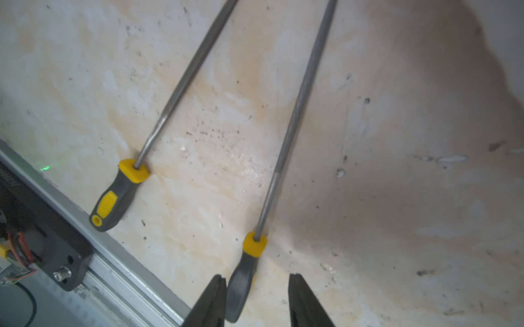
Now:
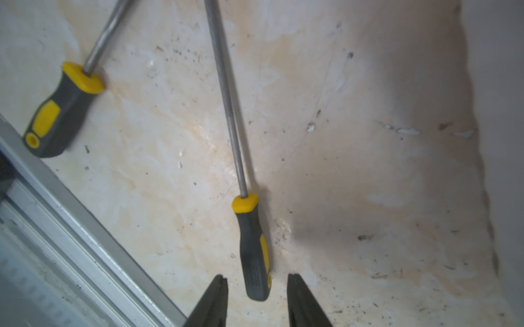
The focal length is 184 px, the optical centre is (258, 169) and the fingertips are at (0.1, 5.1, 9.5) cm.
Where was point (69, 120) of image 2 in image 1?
[123, 201]
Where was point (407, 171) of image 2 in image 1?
[460, 198]
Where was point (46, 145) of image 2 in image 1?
[107, 222]
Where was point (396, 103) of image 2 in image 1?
[429, 135]
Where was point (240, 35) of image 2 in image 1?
[255, 107]
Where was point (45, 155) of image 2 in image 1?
[106, 229]
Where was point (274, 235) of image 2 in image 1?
[323, 278]
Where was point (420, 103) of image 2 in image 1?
[458, 129]
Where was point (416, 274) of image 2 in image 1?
[502, 308]
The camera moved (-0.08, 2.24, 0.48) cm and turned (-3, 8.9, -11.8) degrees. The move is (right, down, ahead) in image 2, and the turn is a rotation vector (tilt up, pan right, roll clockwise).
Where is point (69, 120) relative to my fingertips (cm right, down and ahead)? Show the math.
In image 1: (123, 201)
Lens distortion: small, but non-square pixels can throw off triangulation
Estimated depth ~ 10.3 cm
Right of the camera = (x - centre x) * depth / focal length = (69 - 258) * 10.3 / 184 = -10.6 cm
Down from the camera = (y - centre y) * depth / focal length = (120 - 169) * 10.3 / 184 = -2.7 cm
Offset = (right, down, depth) - fingertips = (-10.6, -2.7, 10.3) - (0.1, 5.1, 9.5) = (-10.7, -7.8, 0.8) cm
If I closed now, would that point be between the fingertips? no
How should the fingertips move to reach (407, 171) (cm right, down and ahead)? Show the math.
In image 1: (460, 198)
Lens distortion: small
Corrected for the turn = (460, 198) rotated by (3, -8.9, 11.8) degrees = (397, 217)
Shift in y = 217 - 171 = 46 px
Pixels from centre = 217 - 169 = 48 px
Depth = (focal length * move down - pixels from centre * move ahead) / shift = (184 * 2.24 - 48 * 0.48) / 46 = (412.16 - 23.04) / 46 = 389.12 / 46 = 8.5 cm
Right of the camera = (x - centre x) * depth / focal length = (407 - 258) * 8.5 / 184 = 6.9 cm
Down from the camera = (y - centre y) * depth / focal length = (171 - 169) * 8.5 / 184 = 0.1 cm
Offset = (right, down, depth) - fingertips = (6.9, 0.1, 8.5) - (0.1, 5.1, 9.5) = (6.8, -5.0, -1.0) cm
If I closed now, would that point be between the fingertips? no
